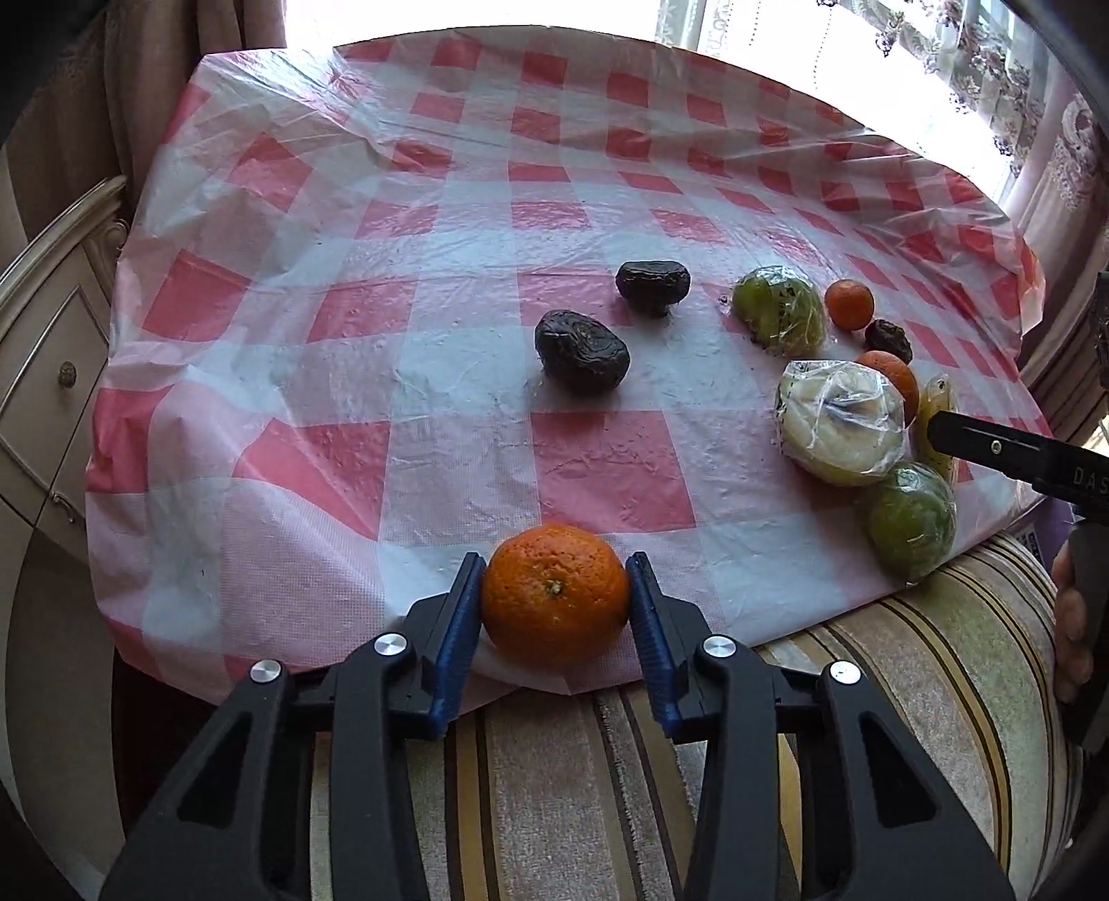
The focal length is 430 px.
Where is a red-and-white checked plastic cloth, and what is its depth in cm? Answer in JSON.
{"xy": [329, 411], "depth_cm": 16.5}
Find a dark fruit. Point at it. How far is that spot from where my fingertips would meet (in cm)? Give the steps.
Where the fingertips would meet: at (556, 571), depth ≈ 13.1 cm
Dark fruit: at (583, 355), depth ≈ 16.0 cm
Forward = object depth − fingertip depth = 16.0 − 13.1 = 2.9 cm
Right of the fingertips ≈ 1.0 cm
Down from the fingertips ≈ -7.5 cm
Straight-line distance = √(forward² + right² + down²) = √(2.9² + 1.0² + (-7.5)²) = 8.1 cm
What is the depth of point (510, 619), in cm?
10.0
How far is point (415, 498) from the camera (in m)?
0.147
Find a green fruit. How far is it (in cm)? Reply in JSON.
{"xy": [910, 508], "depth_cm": 13.1}
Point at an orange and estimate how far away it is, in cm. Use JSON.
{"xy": [556, 592], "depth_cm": 10.0}
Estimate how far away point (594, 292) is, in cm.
22.4
